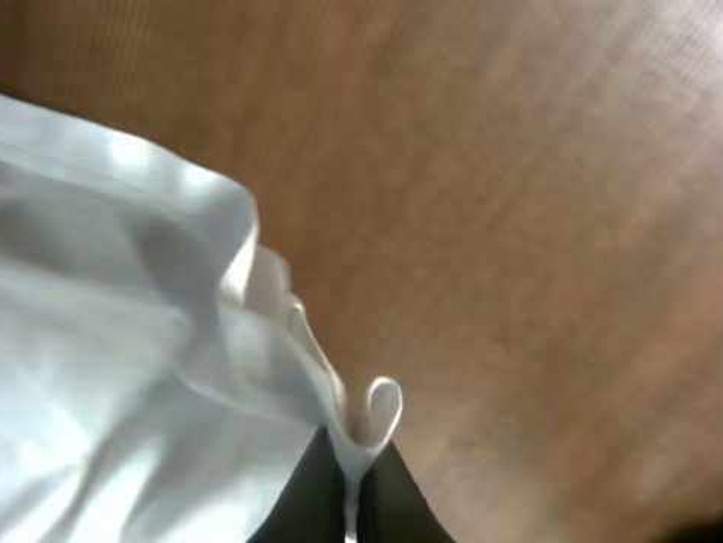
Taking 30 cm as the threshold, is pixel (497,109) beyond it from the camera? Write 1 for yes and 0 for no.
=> 0
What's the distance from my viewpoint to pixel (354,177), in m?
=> 0.138 m
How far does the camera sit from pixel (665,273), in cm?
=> 15.2 cm
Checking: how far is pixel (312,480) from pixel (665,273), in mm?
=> 134 mm
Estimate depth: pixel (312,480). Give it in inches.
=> 2.7 in
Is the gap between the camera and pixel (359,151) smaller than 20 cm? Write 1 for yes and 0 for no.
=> 1
